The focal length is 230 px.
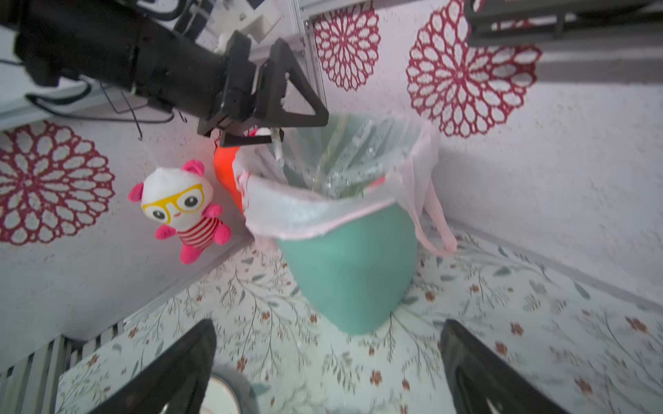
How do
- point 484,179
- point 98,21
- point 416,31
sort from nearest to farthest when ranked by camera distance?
point 98,21, point 416,31, point 484,179

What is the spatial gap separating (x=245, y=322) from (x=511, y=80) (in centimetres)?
57.9

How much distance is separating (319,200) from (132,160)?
0.461 m

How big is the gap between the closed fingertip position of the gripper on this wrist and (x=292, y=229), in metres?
0.134

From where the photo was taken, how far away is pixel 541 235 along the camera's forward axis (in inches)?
16.65

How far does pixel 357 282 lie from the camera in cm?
27.6

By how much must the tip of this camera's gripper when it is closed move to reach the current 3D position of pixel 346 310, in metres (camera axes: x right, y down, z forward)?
(0.023, 0.088, 0.225)

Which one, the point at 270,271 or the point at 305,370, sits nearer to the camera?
the point at 305,370

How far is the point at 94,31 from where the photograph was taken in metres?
0.149

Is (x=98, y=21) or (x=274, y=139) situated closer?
(x=98, y=21)

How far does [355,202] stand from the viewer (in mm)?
205

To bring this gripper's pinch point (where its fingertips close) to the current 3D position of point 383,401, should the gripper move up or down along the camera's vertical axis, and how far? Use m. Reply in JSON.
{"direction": "down", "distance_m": 0.189}

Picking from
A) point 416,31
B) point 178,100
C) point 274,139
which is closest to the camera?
point 178,100

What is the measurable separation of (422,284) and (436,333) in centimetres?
8.2

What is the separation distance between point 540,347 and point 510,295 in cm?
7.4

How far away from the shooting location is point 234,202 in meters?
0.553

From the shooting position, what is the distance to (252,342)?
0.391 meters

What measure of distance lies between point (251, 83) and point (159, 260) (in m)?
0.542

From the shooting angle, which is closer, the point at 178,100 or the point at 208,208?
the point at 178,100

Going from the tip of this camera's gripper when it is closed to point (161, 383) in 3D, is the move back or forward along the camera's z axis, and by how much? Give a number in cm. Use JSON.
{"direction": "back", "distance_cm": 2.9}

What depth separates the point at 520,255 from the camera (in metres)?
0.422

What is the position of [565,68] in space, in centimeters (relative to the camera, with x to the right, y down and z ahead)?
(31.7, -16.8, 30.9)

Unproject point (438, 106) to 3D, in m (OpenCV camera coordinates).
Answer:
(0.214, -0.176, 0.452)

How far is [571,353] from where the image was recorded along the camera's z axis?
303 millimetres

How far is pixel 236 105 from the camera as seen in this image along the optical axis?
0.625 ft

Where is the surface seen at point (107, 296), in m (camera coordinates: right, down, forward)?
(-0.483, 0.191, 0.504)

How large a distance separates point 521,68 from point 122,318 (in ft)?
2.948
